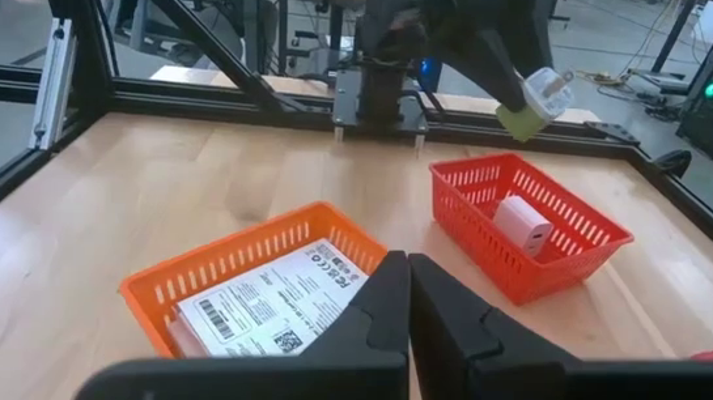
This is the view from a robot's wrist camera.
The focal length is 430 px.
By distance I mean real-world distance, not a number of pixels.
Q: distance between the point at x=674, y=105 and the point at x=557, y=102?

4126 millimeters

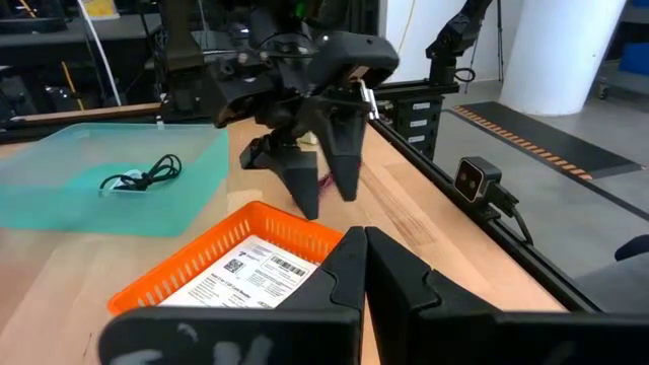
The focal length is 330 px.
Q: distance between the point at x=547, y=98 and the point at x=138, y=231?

3591 millimeters

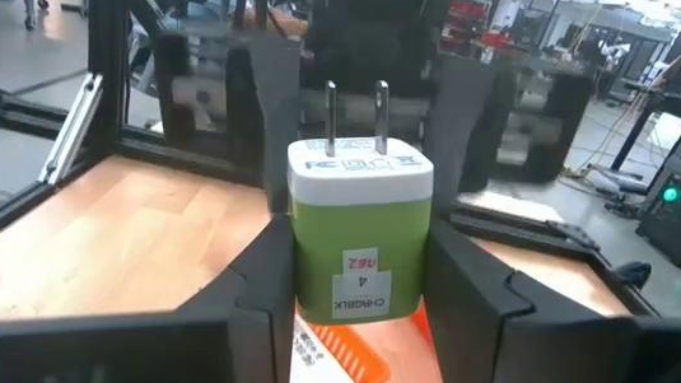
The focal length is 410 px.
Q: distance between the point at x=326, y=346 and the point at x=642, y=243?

3600 millimeters

